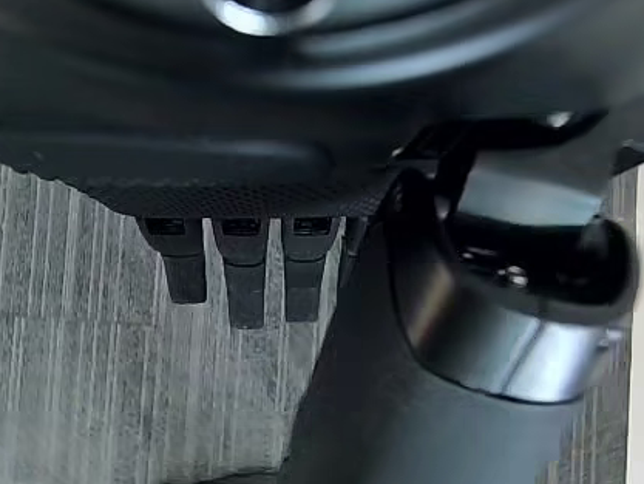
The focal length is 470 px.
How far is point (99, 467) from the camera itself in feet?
1.535

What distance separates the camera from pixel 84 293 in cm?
47.6

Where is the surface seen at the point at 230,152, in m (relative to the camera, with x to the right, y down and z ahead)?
(-0.012, -0.012, 0.064)

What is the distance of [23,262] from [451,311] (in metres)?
0.524

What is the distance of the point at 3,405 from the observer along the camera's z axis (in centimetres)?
45.1

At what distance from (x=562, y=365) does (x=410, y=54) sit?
43 millimetres

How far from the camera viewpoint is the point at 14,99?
54 millimetres

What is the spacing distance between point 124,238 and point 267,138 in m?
0.477

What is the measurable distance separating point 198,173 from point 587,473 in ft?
2.232

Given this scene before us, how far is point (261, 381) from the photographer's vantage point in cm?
51.3

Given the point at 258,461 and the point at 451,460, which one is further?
the point at 258,461

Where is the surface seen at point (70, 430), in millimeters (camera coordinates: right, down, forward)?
(-275, 205, 466)

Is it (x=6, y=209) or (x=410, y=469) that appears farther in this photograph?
(x=6, y=209)

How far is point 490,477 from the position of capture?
7.0 cm

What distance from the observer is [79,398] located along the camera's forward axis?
0.470 meters

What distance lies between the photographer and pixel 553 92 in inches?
2.32

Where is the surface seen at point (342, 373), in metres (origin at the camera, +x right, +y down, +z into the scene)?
(0.003, 0.022, 0.075)

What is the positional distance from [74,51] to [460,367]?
0.195ft

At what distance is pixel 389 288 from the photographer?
66 millimetres

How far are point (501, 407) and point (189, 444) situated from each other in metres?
0.501

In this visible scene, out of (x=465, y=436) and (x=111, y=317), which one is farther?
(x=111, y=317)
